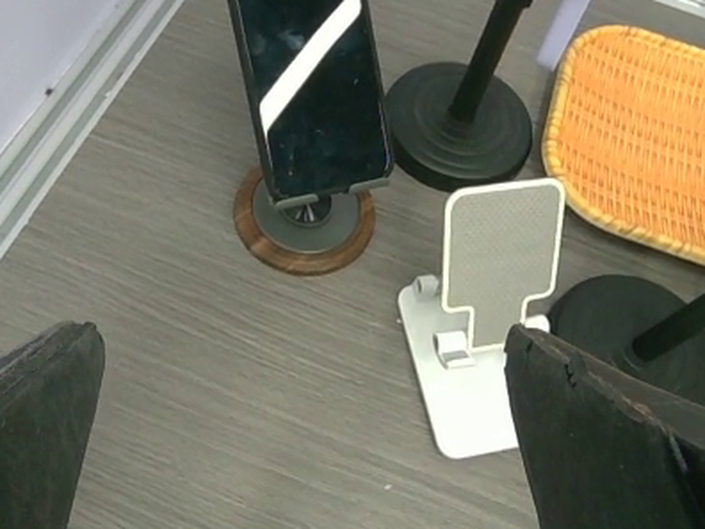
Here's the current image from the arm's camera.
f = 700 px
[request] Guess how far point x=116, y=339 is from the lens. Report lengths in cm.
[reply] about 40.9 cm
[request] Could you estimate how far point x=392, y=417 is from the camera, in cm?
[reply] about 41.1 cm
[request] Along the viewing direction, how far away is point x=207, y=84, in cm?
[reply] about 50.6 cm
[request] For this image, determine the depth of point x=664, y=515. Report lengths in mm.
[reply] about 88 mm
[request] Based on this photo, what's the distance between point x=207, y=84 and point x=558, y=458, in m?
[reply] about 0.441 m
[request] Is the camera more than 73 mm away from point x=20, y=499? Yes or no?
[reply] yes
